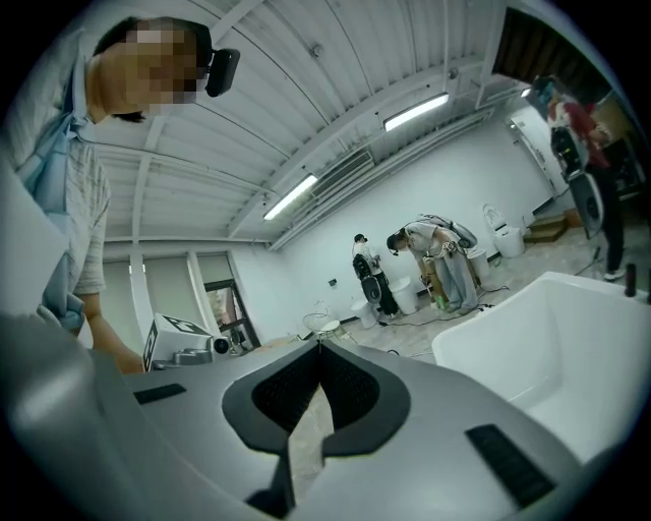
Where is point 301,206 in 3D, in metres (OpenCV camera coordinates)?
(-0.464, -1.313, 3.331)

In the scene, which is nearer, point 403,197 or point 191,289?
point 191,289

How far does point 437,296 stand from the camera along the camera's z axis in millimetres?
1829

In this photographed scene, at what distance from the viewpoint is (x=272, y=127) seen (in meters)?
1.411

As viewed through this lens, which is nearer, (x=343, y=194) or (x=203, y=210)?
(x=203, y=210)

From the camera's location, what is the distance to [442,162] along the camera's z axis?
7.467 feet

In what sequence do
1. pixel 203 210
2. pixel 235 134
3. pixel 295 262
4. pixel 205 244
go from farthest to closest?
pixel 295 262 > pixel 205 244 > pixel 203 210 > pixel 235 134

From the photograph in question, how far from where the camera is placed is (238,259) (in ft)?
10.121

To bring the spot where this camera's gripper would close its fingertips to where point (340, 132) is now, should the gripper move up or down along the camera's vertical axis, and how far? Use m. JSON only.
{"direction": "up", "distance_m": 1.784}

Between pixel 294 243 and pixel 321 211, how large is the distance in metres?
1.279

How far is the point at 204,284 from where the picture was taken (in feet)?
8.037

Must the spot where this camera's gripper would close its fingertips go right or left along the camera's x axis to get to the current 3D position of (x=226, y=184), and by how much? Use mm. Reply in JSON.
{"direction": "left", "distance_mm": 1388}

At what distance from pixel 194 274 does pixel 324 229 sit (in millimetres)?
2856

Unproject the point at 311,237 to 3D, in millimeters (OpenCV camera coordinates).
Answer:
(-261, -666, 3823)

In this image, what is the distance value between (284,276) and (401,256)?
2.869m

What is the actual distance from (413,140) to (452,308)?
331.6cm

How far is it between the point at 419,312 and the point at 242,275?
11.073ft

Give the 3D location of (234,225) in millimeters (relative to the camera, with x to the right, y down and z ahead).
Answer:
(-1681, -742, 2669)

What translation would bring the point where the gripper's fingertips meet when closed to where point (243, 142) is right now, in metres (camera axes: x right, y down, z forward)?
(-0.929, -1.499, 1.325)

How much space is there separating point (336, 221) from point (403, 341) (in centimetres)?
275.4

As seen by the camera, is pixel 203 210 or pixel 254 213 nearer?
pixel 203 210

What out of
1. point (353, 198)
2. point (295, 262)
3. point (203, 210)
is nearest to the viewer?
point (203, 210)

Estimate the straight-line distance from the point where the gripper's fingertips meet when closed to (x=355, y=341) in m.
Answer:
2.617

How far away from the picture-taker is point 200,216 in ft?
7.003

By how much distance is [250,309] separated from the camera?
2.856 metres

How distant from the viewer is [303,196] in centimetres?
304.9

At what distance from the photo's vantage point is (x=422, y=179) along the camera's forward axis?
2528 millimetres
